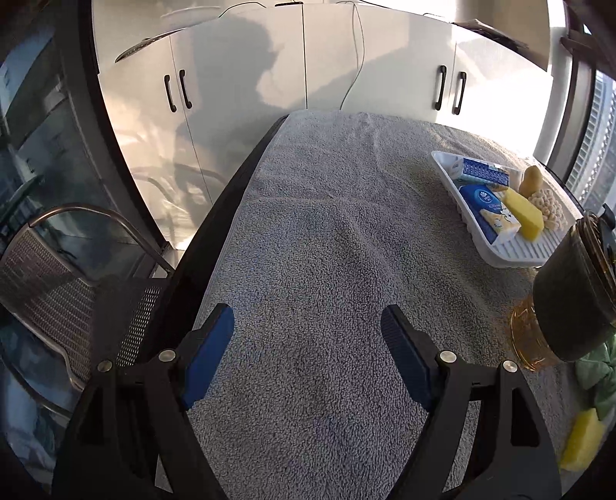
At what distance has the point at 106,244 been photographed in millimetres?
970

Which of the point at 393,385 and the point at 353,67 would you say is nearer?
the point at 393,385

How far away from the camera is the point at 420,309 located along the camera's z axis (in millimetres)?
159

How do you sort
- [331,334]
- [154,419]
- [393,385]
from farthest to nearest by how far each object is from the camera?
[331,334]
[393,385]
[154,419]

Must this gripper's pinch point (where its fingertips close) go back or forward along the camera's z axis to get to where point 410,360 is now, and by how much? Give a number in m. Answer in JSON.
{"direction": "back", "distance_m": 0.054}

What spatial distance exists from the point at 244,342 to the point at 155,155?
0.867 m

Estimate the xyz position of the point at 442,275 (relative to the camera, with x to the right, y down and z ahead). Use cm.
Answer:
(11.4, 2.5, 17.5)

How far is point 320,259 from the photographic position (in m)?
0.196

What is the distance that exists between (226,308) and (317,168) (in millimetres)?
234

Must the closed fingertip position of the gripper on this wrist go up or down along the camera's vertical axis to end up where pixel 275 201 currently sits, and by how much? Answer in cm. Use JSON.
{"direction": "up", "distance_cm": 8.1}

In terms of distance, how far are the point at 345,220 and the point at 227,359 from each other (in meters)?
0.154

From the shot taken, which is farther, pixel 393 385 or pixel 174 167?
pixel 174 167

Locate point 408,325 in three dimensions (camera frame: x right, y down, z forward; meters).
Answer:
(0.044, 0.034, 0.091)

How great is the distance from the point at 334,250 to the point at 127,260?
124.1 centimetres

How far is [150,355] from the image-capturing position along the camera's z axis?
141mm

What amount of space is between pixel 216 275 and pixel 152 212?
103.3cm

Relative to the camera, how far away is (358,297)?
0.554 ft

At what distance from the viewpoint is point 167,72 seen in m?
0.474

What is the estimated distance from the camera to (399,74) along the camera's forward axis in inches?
17.38

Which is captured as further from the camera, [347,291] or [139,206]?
[139,206]

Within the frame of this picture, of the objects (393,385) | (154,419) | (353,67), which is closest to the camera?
(154,419)

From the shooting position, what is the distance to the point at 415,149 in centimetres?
33.8

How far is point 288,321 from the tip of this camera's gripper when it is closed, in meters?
0.035

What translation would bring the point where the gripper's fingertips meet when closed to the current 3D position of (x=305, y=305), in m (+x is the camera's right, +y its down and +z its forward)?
(0.000, 0.008, 0.038)

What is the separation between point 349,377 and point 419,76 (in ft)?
2.114

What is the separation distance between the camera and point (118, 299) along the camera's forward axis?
0.521 meters

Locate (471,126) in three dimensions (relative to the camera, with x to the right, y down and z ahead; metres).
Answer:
(0.471, -0.340, 0.490)
